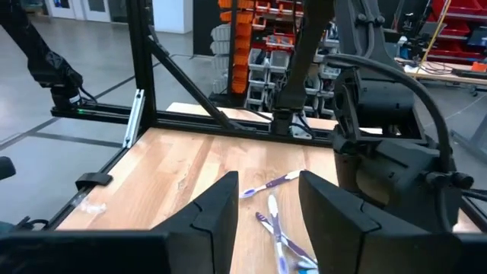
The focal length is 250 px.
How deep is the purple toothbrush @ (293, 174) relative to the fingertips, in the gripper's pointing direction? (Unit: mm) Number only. 383
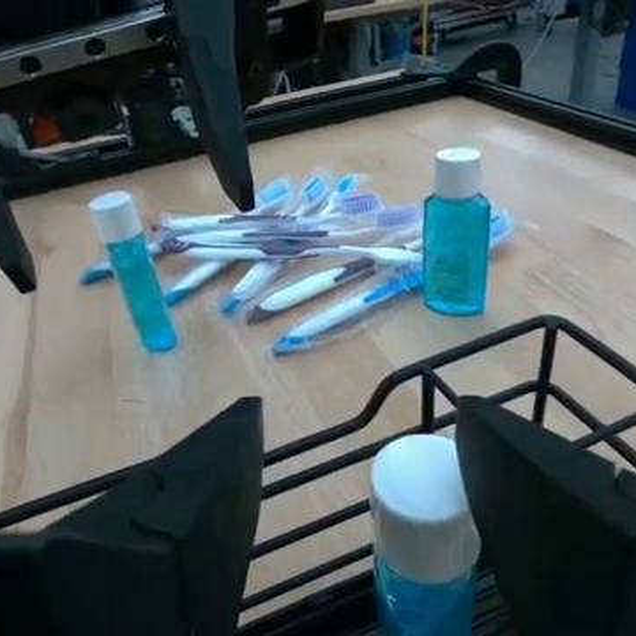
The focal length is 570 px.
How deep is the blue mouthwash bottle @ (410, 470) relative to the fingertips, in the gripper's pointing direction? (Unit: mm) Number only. 7
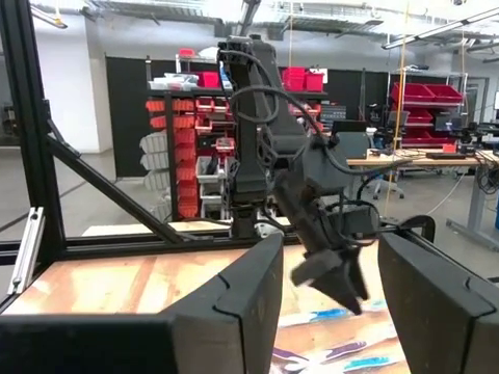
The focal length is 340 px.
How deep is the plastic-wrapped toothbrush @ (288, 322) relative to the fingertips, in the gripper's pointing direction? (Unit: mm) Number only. 277
